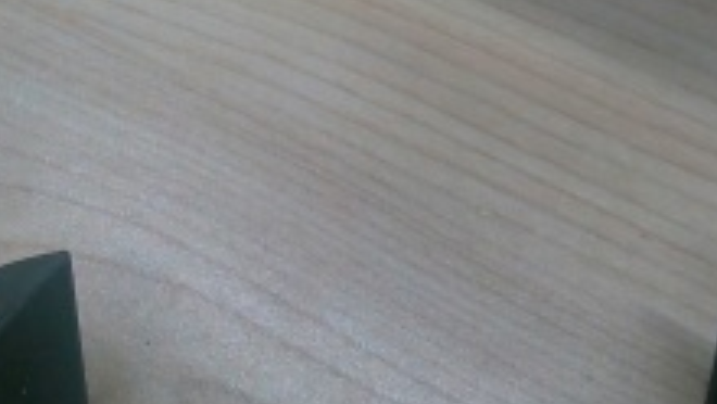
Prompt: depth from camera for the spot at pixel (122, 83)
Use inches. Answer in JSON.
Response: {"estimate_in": 5.5}

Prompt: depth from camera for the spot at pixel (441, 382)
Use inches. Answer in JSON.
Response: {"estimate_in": 4.4}

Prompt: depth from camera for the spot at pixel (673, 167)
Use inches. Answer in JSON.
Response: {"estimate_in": 5.3}

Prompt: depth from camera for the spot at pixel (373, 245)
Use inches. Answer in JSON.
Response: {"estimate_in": 4.8}

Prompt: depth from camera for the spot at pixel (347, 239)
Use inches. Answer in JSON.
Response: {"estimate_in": 4.9}

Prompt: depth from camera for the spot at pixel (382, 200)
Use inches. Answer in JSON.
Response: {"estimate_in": 5.0}

